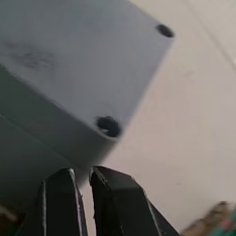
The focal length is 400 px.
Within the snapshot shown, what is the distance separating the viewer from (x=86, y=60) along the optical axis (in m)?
0.123

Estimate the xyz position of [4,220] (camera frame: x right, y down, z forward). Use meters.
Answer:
(-0.041, 0.037, 0.137)

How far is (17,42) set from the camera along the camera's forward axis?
0.366ft

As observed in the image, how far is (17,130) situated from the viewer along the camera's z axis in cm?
11.2

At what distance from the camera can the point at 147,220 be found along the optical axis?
73 millimetres

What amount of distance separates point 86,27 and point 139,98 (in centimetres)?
3.3

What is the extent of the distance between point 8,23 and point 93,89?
3.2 centimetres

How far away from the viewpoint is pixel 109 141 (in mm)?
105

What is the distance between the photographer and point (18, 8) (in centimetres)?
12.4

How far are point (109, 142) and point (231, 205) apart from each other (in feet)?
0.422

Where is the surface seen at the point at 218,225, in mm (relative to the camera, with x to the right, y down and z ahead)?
(45, 49, 185)

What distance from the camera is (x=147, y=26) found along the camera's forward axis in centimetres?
16.2

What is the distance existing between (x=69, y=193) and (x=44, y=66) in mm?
40

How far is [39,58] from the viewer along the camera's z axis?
4.41 inches

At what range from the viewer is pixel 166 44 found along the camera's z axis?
0.524 ft

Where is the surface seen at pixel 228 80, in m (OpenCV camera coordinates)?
(0.080, -0.027, 0.313)
